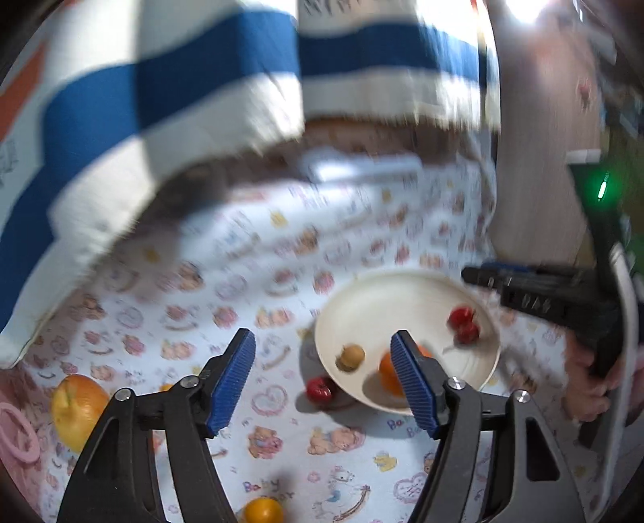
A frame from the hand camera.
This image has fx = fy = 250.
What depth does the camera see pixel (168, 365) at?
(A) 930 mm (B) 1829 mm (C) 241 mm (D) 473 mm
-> C
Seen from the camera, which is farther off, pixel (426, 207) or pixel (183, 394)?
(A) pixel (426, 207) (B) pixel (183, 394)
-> A
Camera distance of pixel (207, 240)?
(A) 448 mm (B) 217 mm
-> B
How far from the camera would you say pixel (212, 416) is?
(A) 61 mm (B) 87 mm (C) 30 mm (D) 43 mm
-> A
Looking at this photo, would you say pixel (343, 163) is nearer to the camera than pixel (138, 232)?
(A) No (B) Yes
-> A
